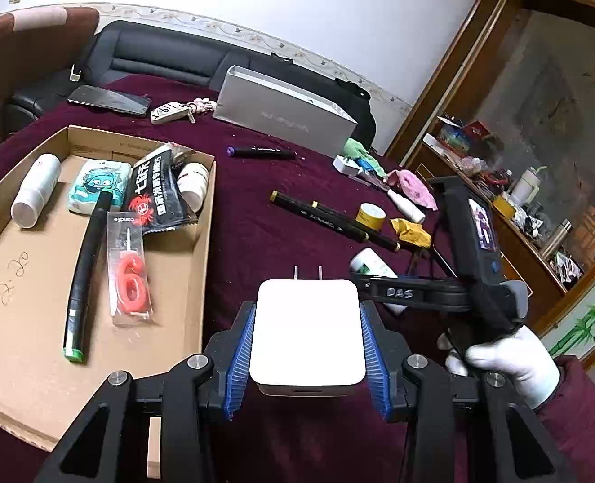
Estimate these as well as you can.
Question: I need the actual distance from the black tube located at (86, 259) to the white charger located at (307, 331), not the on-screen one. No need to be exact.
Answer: 16 centimeters.

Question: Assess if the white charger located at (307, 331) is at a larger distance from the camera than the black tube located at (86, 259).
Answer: No.

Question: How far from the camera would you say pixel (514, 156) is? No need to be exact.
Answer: 102 centimeters.

